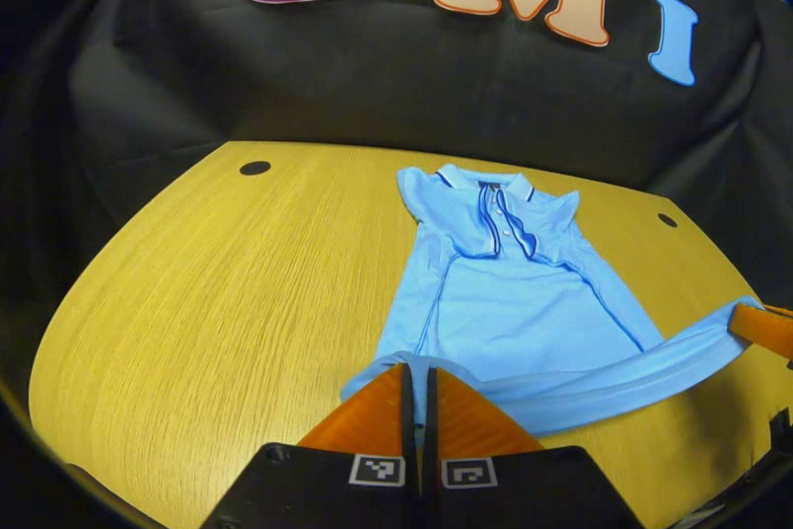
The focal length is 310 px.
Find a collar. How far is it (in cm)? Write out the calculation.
Location: (463, 179)
Edges: (437, 171), (534, 189)
Size in the image = √((534 − 437)² + (189 − 171)²) = 99 px
Real size ≈ 16.6 cm
Depth = focal length × real size / size in the image = 310 × 16.6 / 99 = 52.0 cm
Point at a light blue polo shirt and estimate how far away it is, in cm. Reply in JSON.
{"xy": [520, 315], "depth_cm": 28.5}
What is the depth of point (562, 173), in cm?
61.1
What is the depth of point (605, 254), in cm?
39.4
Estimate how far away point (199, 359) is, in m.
0.190
